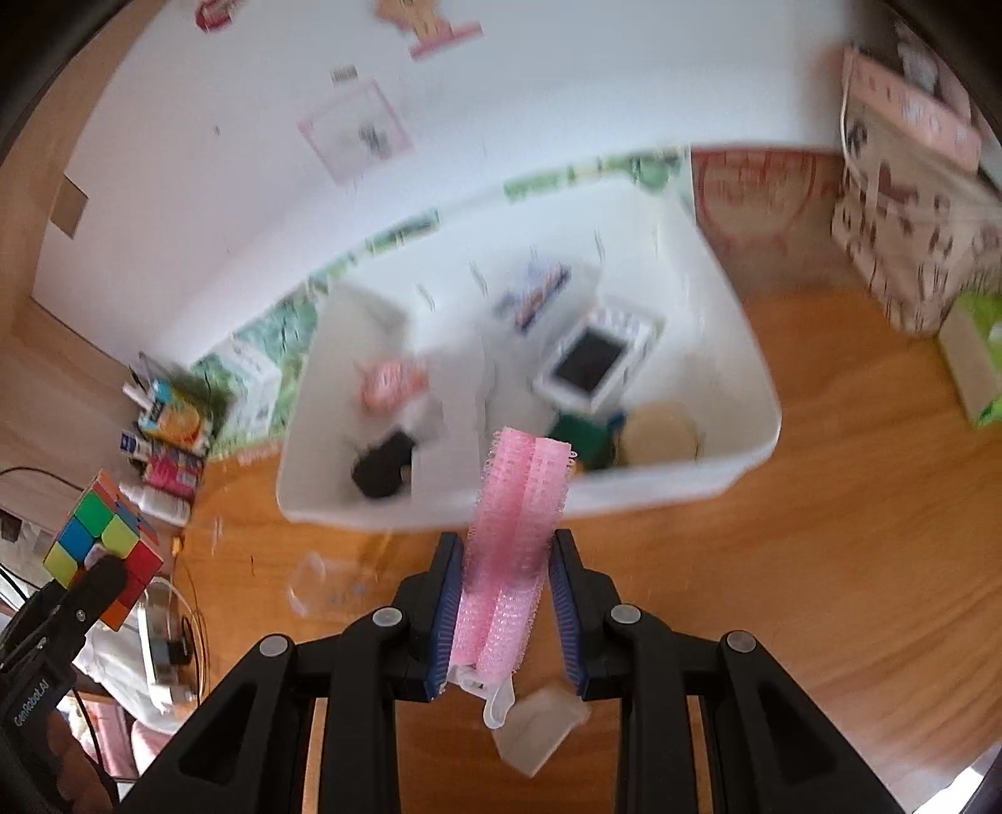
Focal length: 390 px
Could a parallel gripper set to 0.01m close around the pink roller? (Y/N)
N
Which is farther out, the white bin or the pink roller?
The white bin
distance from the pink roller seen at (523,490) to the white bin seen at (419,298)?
About 0.318m
